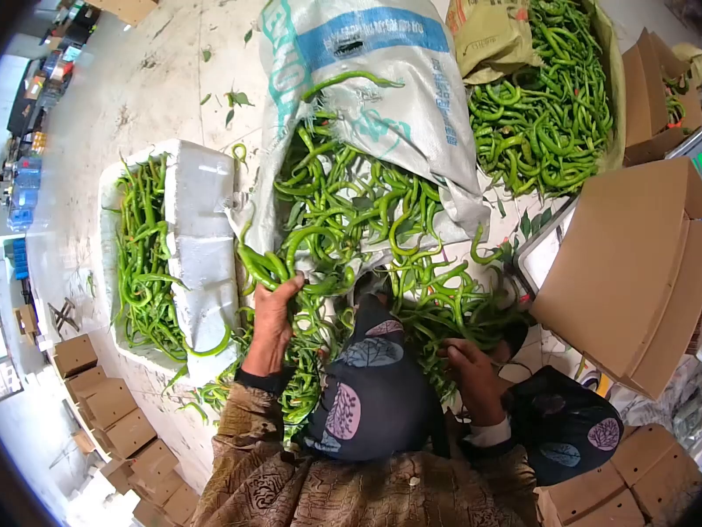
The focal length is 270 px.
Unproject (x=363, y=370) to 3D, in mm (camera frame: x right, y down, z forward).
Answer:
(10, 98, 232)

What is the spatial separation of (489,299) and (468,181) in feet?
0.967

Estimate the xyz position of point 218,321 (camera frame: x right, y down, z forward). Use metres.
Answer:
(-0.353, 0.157, 0.649)

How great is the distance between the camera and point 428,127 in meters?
0.417

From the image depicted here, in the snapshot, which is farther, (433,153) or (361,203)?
(361,203)

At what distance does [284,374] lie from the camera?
70.1cm

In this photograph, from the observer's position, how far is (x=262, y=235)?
592 mm

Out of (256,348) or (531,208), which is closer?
(256,348)

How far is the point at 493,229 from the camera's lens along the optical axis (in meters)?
0.591

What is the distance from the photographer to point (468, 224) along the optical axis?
0.482 m

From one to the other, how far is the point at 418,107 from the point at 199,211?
1.755 ft

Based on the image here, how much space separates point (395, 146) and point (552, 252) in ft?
1.372

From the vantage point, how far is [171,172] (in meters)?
0.472

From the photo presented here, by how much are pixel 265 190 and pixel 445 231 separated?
16.15 inches

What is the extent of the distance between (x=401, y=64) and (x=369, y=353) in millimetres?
512

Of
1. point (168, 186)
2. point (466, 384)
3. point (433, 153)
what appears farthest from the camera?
point (168, 186)

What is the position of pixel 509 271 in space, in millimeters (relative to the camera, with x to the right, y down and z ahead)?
(391, 24, 587)

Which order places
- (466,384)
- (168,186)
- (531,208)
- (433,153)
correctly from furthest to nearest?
(531,208) → (168,186) → (433,153) → (466,384)

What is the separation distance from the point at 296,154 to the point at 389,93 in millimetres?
262

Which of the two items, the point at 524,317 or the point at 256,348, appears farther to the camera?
the point at 524,317

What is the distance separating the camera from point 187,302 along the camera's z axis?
0.521 meters

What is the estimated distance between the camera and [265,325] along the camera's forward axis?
1.277 ft

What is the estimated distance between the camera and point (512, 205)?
56.4 centimetres
